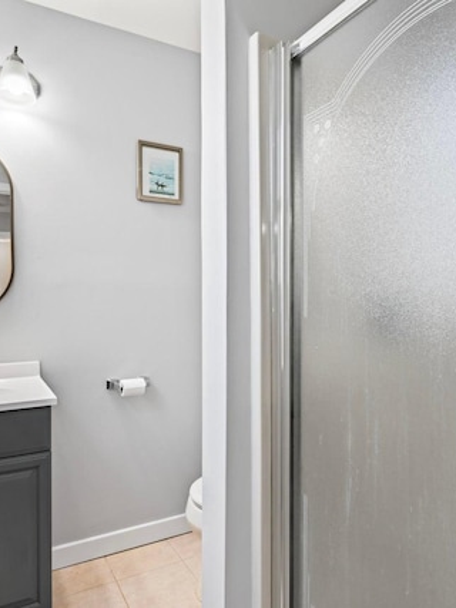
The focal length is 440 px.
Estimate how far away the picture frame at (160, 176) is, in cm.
227.9
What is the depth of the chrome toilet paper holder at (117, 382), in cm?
215.4
